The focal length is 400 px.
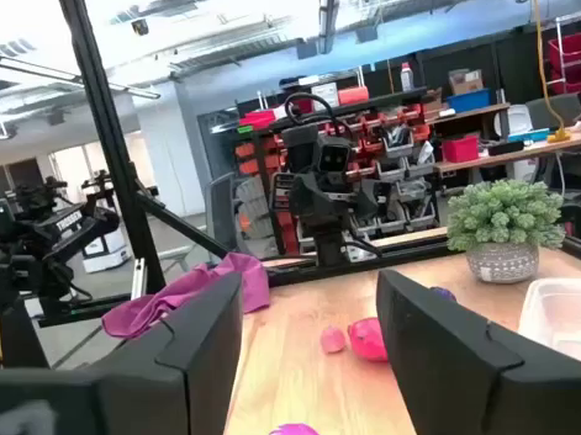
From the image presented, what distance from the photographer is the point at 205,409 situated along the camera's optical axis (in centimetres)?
6.9

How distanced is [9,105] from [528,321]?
5.539m

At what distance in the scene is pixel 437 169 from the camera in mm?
2243

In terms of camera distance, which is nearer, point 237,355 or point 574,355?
point 237,355

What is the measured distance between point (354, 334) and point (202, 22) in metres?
4.553

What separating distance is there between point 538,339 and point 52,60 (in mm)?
5270

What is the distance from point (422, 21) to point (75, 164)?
401.0 cm

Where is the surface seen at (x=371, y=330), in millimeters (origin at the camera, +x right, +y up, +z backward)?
(92, -129, -457)

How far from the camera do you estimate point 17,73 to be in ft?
13.938

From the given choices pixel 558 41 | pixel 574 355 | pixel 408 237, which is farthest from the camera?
pixel 558 41

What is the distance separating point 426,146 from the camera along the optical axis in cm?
226.5

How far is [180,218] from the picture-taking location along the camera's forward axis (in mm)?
782

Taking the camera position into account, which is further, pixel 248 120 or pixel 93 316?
pixel 248 120

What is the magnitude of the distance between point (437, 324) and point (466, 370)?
0.41 inches

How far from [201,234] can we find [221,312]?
723 mm

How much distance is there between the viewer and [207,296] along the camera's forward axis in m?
0.087

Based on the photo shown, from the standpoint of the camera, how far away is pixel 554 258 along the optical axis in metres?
0.621

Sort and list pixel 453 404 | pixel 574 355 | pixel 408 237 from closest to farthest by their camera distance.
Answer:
pixel 453 404 → pixel 574 355 → pixel 408 237

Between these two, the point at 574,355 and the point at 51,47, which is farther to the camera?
the point at 51,47

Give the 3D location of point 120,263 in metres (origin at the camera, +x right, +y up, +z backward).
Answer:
(-1.840, -0.492, -4.207)

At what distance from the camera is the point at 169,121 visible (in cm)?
497.1

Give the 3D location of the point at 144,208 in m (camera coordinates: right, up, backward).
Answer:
(-0.284, 0.017, -0.762)

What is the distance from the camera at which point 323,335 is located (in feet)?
1.684
